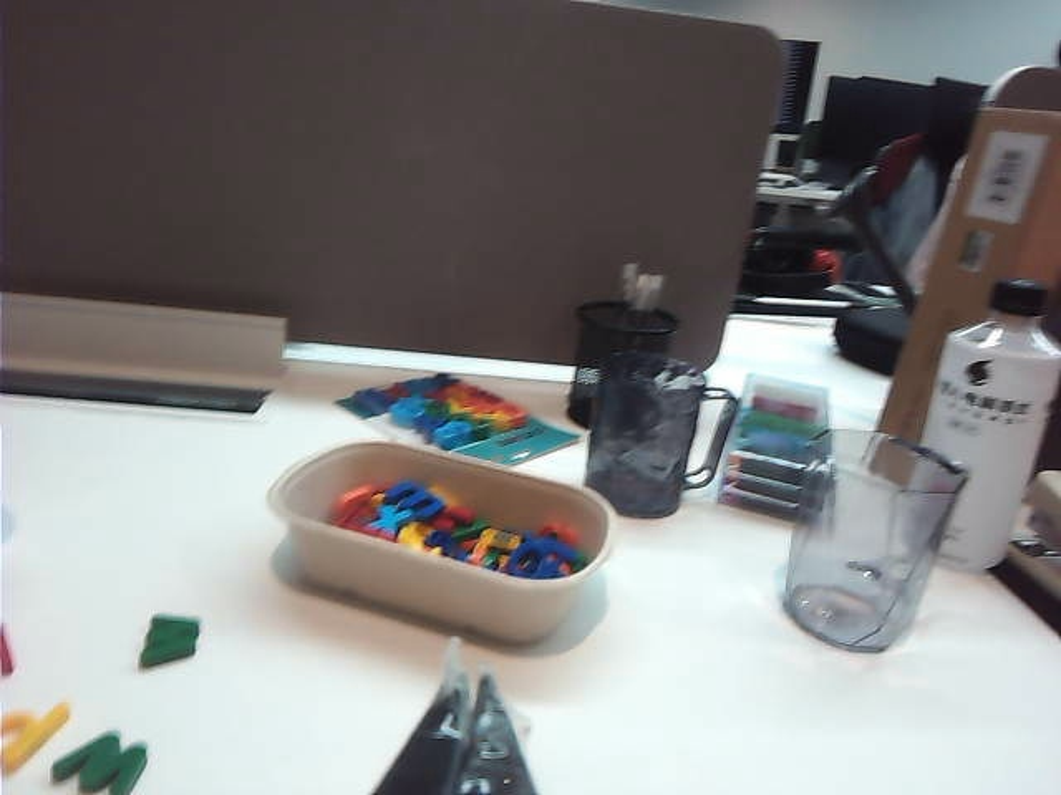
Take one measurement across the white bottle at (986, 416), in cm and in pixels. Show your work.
Actual size ~ 18.7 cm
Opposite edges: (947, 559), (1024, 281)
Apparent size = sqrt((1024 - 947)**2 + (559 - 281)**2) = 288 px
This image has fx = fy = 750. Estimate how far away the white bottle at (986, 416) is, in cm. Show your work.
Depth = focal length * actual size / apparent size = 750 * 18.7 / 288 = 48.7 cm
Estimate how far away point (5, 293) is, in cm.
65.5
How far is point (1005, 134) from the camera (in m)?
0.537
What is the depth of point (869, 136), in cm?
365.3
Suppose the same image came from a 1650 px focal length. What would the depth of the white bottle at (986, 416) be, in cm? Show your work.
Depth = focal length * actual size / apparent size = 1650 * 18.7 / 288 = 107.1 cm
